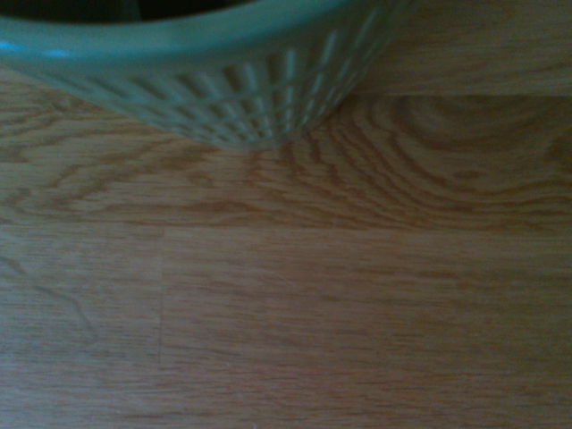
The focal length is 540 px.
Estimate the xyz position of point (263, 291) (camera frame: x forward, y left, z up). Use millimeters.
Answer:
(204, 9, -31)

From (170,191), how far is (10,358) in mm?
86

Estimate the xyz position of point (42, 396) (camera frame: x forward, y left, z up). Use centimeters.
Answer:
(20.3, 9.1, -7.0)

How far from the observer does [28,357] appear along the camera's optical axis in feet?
0.669

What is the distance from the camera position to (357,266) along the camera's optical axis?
0.667 ft

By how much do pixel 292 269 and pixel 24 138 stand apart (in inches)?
4.46

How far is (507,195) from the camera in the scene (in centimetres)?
20.3

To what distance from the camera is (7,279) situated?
0.675ft

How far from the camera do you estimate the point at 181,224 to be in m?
0.206

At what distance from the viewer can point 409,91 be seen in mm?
204

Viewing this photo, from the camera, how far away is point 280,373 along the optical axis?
20.2 centimetres

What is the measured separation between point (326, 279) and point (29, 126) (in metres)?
0.127

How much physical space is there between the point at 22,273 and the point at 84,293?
0.080 ft

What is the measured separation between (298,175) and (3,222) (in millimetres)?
113

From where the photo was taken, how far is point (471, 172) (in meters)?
0.204

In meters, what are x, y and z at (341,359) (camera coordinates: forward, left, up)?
(0.202, -0.020, -0.056)

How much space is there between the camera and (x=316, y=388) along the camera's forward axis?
7.94 inches
